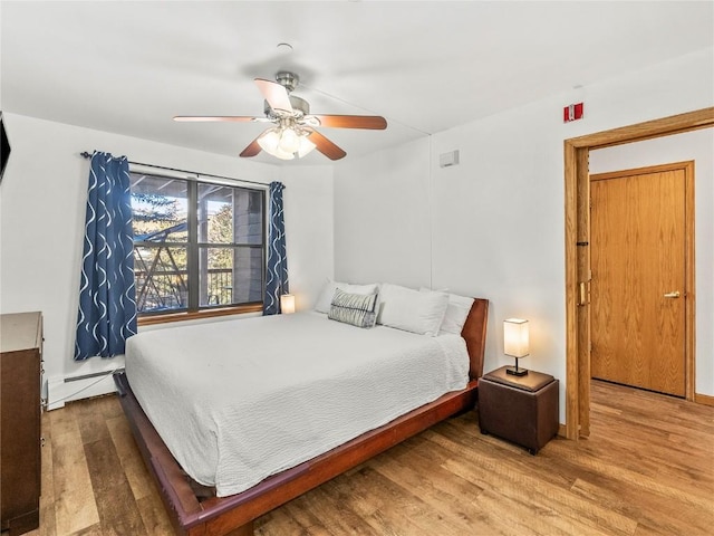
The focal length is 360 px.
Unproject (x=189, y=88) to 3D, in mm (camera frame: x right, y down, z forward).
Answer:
(-1194, -1274, 2543)

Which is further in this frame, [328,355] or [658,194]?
[658,194]

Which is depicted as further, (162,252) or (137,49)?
(162,252)

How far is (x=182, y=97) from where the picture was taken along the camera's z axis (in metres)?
2.68

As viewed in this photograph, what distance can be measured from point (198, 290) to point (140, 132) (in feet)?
5.73

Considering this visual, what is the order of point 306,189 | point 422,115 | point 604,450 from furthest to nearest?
point 306,189
point 422,115
point 604,450

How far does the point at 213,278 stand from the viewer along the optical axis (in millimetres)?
4336

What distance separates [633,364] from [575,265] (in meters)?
1.82

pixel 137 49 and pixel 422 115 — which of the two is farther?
pixel 422 115

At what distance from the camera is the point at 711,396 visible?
312 cm

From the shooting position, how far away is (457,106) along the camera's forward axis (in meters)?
2.91

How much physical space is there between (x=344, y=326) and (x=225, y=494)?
179cm

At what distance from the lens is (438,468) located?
7.48 feet

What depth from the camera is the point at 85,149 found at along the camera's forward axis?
335 cm

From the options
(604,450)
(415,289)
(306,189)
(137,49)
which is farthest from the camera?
(306,189)

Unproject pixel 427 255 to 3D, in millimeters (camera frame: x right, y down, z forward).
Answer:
(721, -131, 3639)

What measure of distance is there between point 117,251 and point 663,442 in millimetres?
4749

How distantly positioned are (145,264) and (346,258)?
2.29 metres

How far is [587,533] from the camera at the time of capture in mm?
1729

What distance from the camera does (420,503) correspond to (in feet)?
6.44

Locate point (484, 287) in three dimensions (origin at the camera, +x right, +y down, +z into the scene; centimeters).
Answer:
(114, 17, 318)

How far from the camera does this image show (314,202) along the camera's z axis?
15.7 feet

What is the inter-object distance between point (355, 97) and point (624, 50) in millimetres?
1698
